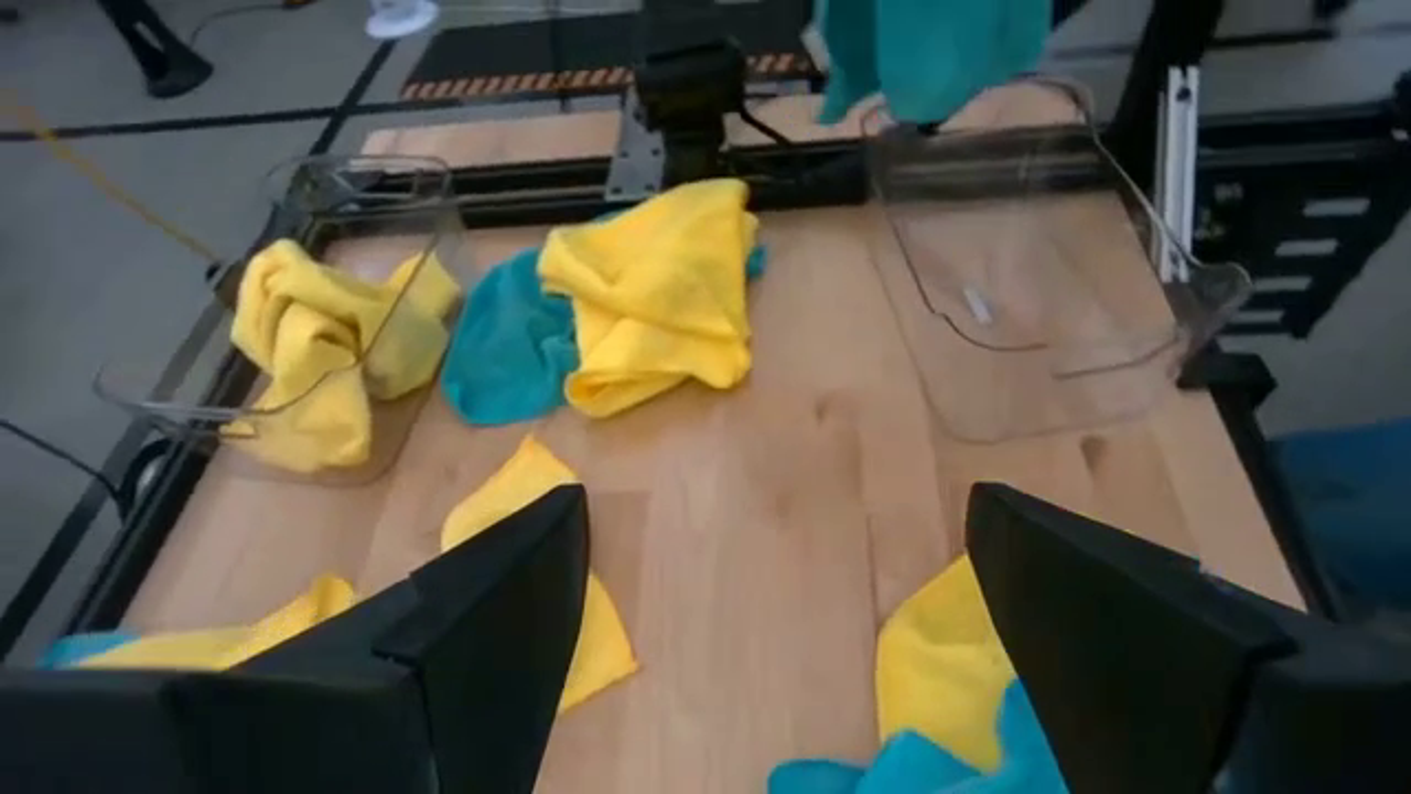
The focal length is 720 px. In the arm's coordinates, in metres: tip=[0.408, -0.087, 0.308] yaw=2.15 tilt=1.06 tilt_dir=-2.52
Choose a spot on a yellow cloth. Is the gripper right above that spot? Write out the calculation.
Yellow cloth: at (644, 265)
Spot straight below the gripper: below the image
Gap right in the image ≈ -0.078 m
Gap up in the image ≈ 0.362 m
Image right, in the arm's axes = (cos(yaw), sin(yaw)) = (cos(2.15), sin(2.15)) = (-0.547, 0.837)
Image up, in the arm's axes = (-sin(yaw), cos(yaw)) = (-0.837, -0.547)
Move = gap right · image right + gap up · image up = -0.078 · (-0.547, 0.837) + 0.362 · (-0.837, -0.547) = (-0.260, -0.263) m
New position = tip + move = (0.408, -0.087) + (-0.260, -0.263) = (0.148, -0.350) m
Distance to move = √((-0.260)² + (-0.263)²) = 0.370 m
Lined up (within 0.02 m)? 0.370 ≥ 0.02, so no
